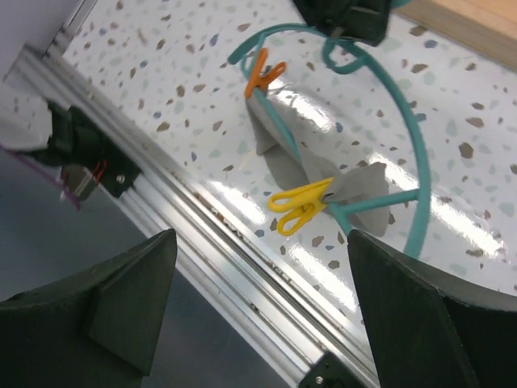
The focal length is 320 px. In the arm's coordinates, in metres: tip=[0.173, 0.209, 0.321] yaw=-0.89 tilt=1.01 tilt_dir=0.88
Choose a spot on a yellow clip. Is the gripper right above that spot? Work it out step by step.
Yellow clip: pixel (300, 208)
Going straight down, the gripper lands at: (331, 233)
Gap right in the image ≈ 0.002 m
Gap up in the image ≈ 0.019 m
Image right, in the arm's axes = (cos(yaw), sin(yaw)) = (cos(-0.89), sin(-0.89)) = (0.629, -0.777)
Image up, in the arm's axes = (-sin(yaw), cos(yaw)) = (0.777, 0.629)
Move = gap right * image right + gap up * image up = 0.002 * (0.629, -0.777) + 0.019 * (0.777, 0.629) = (0.016, 0.010) m
New position = tip + move = (0.173, 0.209) + (0.016, 0.010) = (0.189, 0.219) m
Distance to move = sqrt(0.016^2 + 0.010^2) = 0.019 m
Lined up (within 0.02 m)? 0.019 < 0.02, so yes
